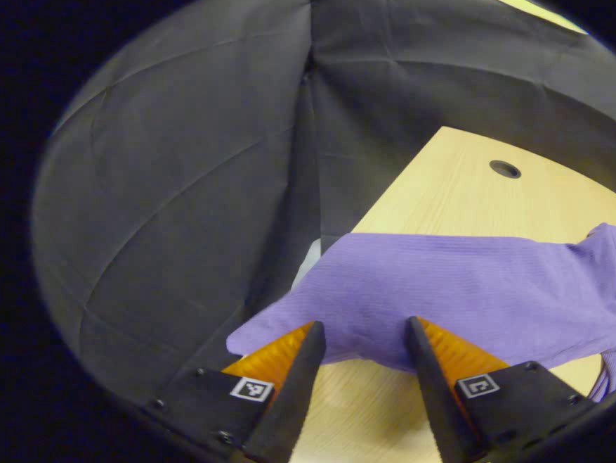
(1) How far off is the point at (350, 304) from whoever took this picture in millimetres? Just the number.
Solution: 150
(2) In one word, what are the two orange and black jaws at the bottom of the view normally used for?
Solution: Grasping
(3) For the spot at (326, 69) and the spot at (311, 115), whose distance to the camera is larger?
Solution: spot at (311, 115)
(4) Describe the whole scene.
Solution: A two-fingered gripper with orange and black jaws reaches toward a piece of purple fabric lying across a light wood-look table. Dark gray cloth or panels surround the table in the background, and the table has a round dark-rimmed hole in its top.
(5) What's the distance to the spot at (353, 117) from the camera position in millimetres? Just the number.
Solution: 514
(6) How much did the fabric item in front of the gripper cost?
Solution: The photo can't show what the fabric cost, so I can't tell.
